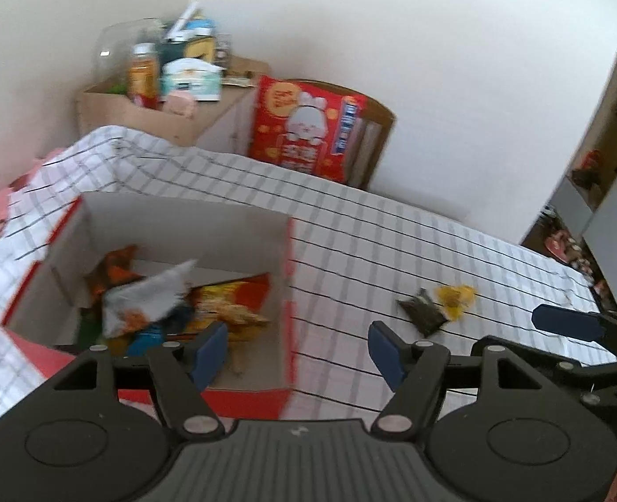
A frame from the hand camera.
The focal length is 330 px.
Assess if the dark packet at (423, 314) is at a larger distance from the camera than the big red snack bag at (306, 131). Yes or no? No.
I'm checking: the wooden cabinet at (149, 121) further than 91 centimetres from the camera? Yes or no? No.
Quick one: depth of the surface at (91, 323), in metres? Its depth is about 0.310 metres.
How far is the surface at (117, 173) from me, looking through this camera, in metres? The surface at (117, 173) sits about 0.509 metres away.
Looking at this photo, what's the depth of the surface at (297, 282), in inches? That's 17.8 inches.
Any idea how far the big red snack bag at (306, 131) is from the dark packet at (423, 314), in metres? roughly 0.786 metres
